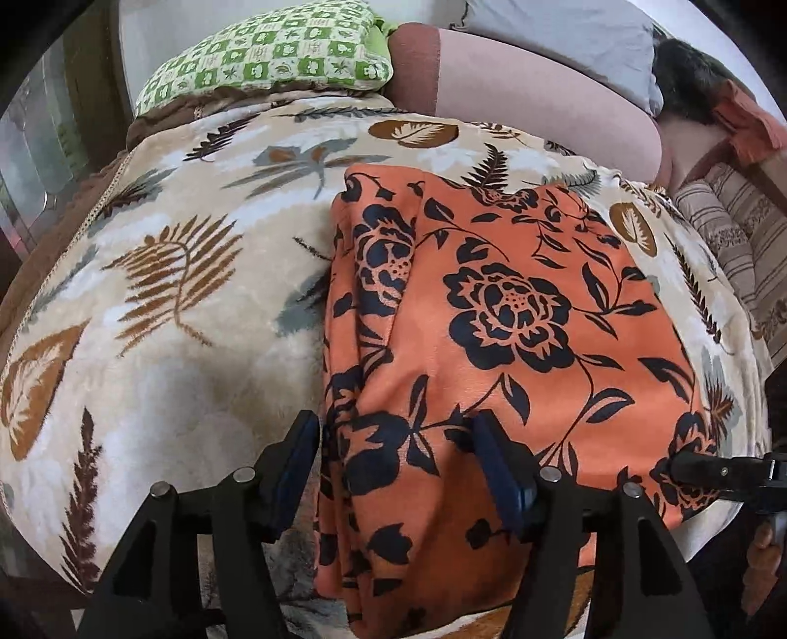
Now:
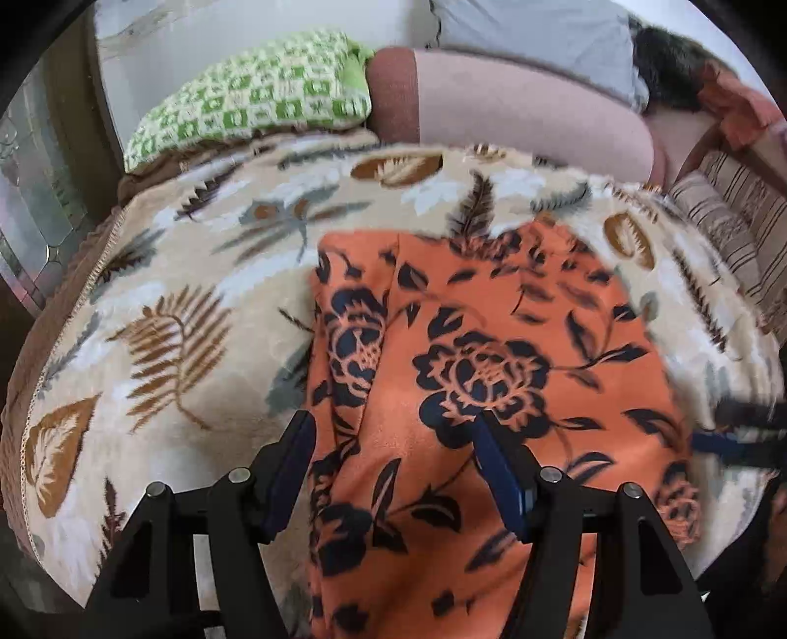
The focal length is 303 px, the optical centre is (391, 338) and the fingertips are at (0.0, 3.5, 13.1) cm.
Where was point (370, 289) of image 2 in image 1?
[399, 211]
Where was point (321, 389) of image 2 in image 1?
[345, 301]
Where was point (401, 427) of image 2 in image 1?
[432, 341]
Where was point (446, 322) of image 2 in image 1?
[474, 250]
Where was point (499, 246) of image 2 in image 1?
[518, 199]
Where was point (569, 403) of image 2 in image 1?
[589, 342]
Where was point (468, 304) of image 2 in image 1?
[492, 242]
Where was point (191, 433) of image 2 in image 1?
[189, 349]
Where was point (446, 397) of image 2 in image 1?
[476, 317]
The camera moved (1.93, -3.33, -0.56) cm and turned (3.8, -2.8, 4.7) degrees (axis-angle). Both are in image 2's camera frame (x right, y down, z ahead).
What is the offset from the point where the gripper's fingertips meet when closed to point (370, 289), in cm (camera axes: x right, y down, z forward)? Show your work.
Same point in image 1: (399, 211)
Lens distortion: too large to triangulate
Depth by eye ≈ 17.0 cm
Right of the camera = (x - centre x) * depth / focal length = (370 - 391) * 17.0 / 303 = -1.2 cm
Down from the camera = (y - centre y) * depth / focal length = (289 - 338) * 17.0 / 303 = -2.7 cm
Offset = (right, down, depth) - fingertips = (-1.2, -2.7, 17.0) - (0.0, 3.5, 13.1) = (-1.2, -6.2, 3.9) cm
Between the fingers? no
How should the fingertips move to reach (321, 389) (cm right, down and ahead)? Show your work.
Same point in image 1: (345, 301)
Lens distortion: small
Without the rotation = (345, 301) rotated by (-3.8, 2.8, -4.7) degrees = (358, 325)
Shift in y = 325 - 389 = -64 px
Pixels from centre = 325 - 338 = -13 px
Depth = (focal length * move down - pixels from centre * move ahead) / shift = (303 * (-3.33) - (-13) * (-0.56)) / (-64) = (-1008.99 - 7.28) / (-64) = -1016.27 / (-64) = 15.9 cm
Right of the camera ≈ -3.8 cm
Down from the camera ≈ 2.8 cm
Offset = (right, down, depth) - fingertips = (-3.8, 2.8, 15.9) - (0.0, 3.5, 13.1) = (-3.8, -0.7, 2.8) cm
Between the fingers? no
